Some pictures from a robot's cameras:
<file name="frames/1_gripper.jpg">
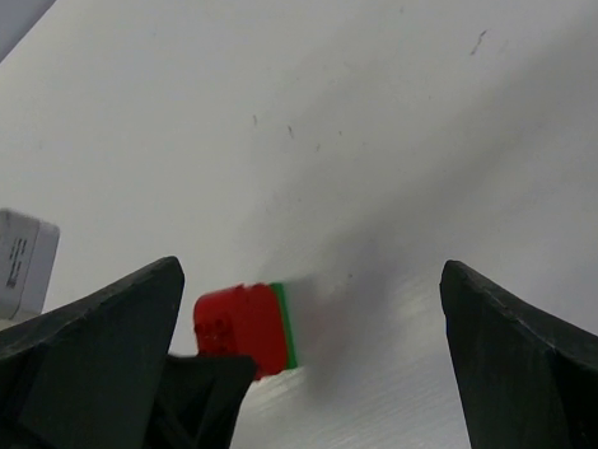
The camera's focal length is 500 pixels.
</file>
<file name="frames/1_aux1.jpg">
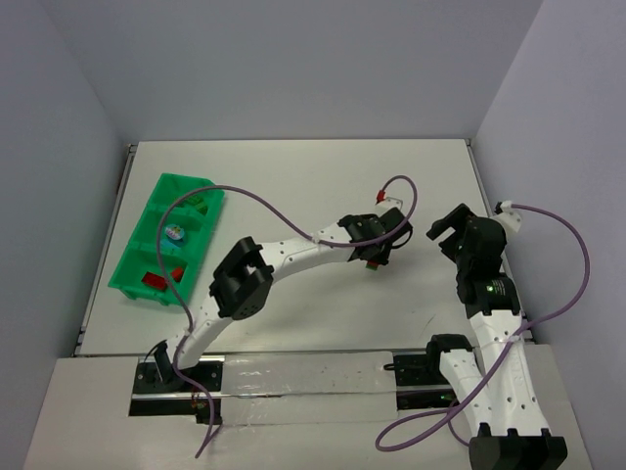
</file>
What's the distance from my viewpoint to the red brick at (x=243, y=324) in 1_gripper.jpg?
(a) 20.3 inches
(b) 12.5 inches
(b) 12.5 inches
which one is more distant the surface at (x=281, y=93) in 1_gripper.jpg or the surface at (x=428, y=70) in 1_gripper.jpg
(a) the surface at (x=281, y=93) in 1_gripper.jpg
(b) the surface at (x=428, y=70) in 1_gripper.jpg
(a) the surface at (x=281, y=93) in 1_gripper.jpg
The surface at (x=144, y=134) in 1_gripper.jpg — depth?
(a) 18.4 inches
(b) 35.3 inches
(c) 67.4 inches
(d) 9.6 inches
(a) 18.4 inches
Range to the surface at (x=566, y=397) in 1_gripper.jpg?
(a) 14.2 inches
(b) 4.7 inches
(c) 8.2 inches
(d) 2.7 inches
(d) 2.7 inches
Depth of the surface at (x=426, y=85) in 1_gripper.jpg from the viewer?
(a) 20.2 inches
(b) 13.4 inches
(b) 13.4 inches
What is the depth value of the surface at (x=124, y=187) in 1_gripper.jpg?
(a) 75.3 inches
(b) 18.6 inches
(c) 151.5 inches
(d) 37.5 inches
(b) 18.6 inches
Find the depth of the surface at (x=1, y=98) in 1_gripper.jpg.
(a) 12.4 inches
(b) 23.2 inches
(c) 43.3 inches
(b) 23.2 inches
